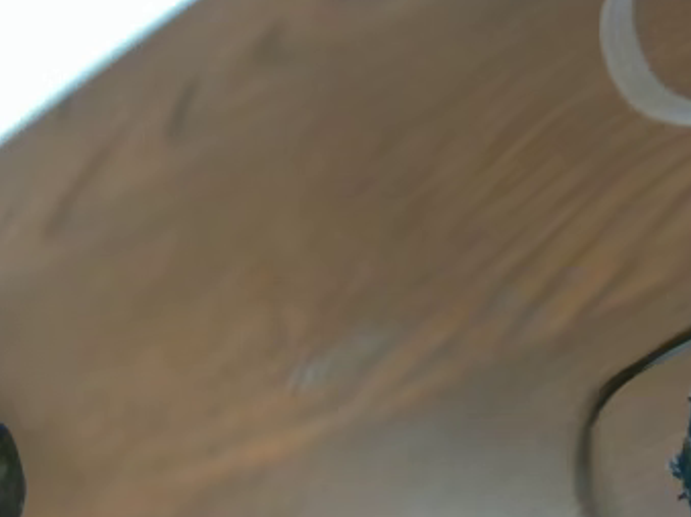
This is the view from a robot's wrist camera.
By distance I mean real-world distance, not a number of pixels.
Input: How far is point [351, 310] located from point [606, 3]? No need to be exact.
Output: around 10 in
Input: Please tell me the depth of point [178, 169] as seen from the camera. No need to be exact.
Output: around 20 in
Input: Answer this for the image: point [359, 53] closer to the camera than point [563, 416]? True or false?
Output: false
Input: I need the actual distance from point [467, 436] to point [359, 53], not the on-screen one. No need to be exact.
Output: around 11 in
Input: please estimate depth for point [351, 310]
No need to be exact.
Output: around 18 in
